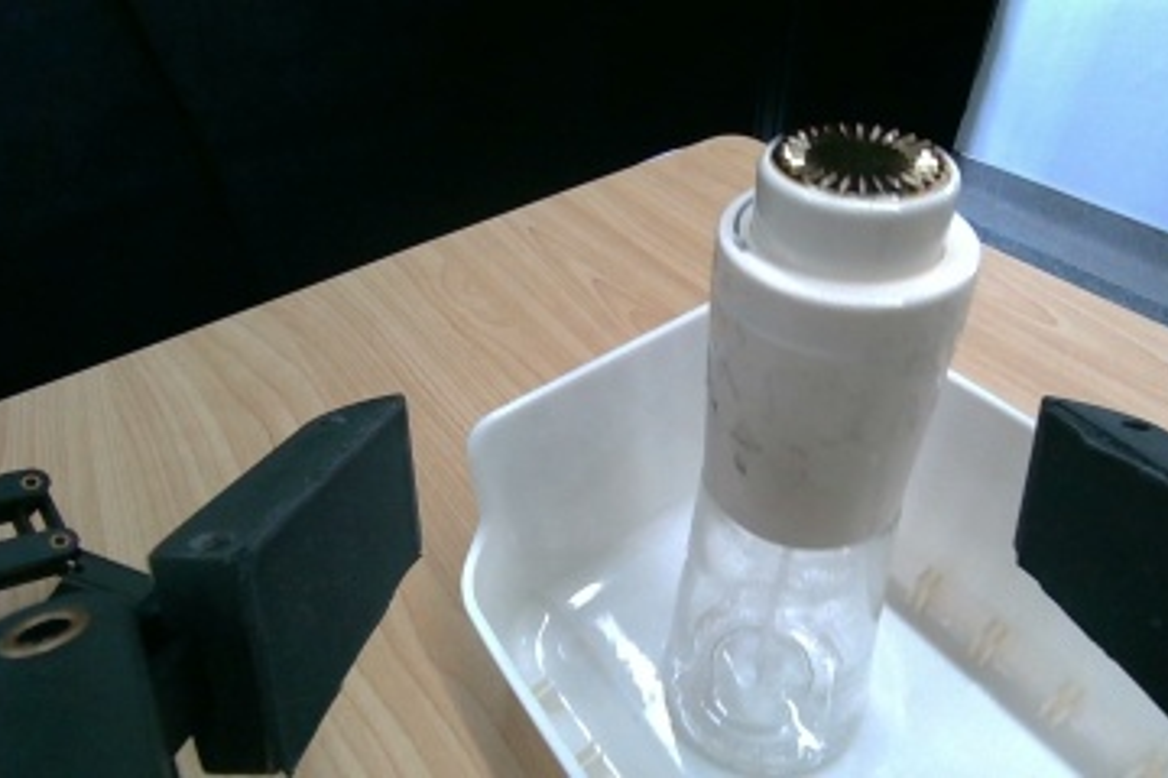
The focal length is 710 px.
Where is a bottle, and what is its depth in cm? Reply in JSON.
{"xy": [848, 247], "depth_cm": 10.6}
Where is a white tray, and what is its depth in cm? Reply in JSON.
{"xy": [1000, 695], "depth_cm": 22.2}
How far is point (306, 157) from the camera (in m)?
1.036
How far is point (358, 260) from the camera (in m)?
1.167
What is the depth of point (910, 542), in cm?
24.3
